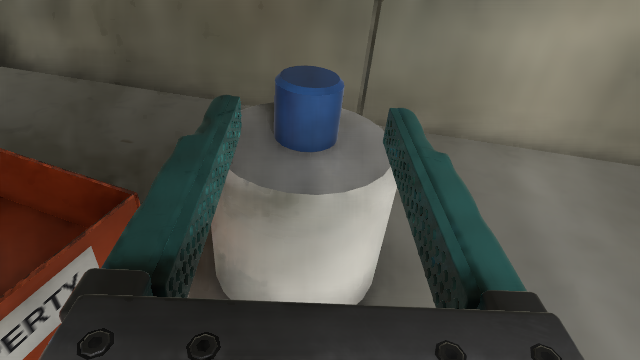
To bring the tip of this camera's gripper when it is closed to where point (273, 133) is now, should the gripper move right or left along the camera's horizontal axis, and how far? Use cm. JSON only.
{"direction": "left", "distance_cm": 2.2}

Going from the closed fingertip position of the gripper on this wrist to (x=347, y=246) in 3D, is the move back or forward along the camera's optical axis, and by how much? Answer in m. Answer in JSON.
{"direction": "forward", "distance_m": 0.020}

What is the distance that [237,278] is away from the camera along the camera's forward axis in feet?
0.676

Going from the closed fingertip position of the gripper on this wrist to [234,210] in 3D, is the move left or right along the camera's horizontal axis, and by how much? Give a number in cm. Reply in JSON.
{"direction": "left", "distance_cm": 3.7}

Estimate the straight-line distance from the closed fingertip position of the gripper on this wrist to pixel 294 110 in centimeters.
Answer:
1.6

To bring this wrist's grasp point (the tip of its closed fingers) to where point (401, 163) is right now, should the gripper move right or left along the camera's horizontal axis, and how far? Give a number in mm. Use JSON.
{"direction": "right", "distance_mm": 32}

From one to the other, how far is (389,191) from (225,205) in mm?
80

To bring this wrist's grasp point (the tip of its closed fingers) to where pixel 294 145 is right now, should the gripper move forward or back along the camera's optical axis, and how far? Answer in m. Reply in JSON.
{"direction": "forward", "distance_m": 0.022}

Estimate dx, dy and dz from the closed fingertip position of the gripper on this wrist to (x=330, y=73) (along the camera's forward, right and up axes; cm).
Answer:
(2.3, 0.8, 2.7)

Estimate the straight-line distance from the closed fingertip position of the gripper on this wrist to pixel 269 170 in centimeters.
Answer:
3.2

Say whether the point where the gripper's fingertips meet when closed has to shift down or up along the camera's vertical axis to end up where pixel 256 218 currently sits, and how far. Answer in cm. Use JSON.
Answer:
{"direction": "down", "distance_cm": 4.4}

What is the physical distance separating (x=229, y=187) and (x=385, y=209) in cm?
7.7

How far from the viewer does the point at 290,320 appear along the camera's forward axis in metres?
0.061

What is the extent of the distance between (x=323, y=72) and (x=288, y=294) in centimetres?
11.5

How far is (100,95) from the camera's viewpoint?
1.452ft

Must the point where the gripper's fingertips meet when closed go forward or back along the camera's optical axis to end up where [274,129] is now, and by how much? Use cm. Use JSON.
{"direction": "forward", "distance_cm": 3.0}

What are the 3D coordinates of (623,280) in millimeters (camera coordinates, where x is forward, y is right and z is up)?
(280, 222, -74)

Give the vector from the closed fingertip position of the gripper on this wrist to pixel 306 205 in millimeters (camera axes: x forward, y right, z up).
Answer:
(1, -3, -37)

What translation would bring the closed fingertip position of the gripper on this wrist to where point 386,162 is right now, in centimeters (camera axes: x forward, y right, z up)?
(2.7, 3.6, -1.7)

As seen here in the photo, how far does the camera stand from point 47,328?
0.639 ft
